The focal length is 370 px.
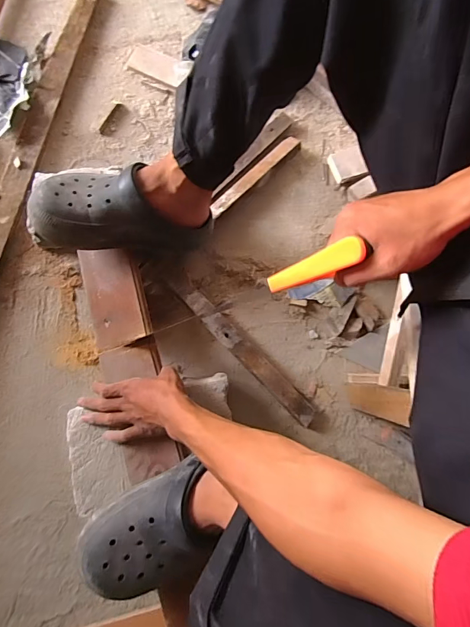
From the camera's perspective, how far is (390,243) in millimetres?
313

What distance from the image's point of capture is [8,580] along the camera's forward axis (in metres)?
0.567

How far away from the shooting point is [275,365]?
0.660 m

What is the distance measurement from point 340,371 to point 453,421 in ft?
1.145

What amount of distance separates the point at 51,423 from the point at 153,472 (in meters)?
0.204

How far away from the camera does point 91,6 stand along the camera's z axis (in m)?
0.660

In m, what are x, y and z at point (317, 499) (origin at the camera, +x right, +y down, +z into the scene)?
(0.057, 0.133, 0.291)

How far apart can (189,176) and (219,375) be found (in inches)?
11.99

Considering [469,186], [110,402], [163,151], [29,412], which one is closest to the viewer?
[469,186]

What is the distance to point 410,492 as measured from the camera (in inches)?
25.69

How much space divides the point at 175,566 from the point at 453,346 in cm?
40.1

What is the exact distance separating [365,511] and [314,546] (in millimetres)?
45

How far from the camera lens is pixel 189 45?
660 mm

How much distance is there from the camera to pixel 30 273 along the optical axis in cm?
61.0

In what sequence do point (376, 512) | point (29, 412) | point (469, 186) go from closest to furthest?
1. point (376, 512)
2. point (469, 186)
3. point (29, 412)

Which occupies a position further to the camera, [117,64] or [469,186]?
[117,64]

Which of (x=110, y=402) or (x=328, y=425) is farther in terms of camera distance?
(x=328, y=425)

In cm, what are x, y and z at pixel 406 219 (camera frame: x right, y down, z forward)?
(13.5, -7.8, 31.0)

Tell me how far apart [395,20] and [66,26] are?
2.157ft

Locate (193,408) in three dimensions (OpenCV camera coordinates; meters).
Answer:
(-0.053, 0.109, 0.440)

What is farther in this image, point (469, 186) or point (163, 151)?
point (163, 151)

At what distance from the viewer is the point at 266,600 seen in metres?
0.327

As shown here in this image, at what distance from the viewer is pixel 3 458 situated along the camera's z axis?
1.893 feet
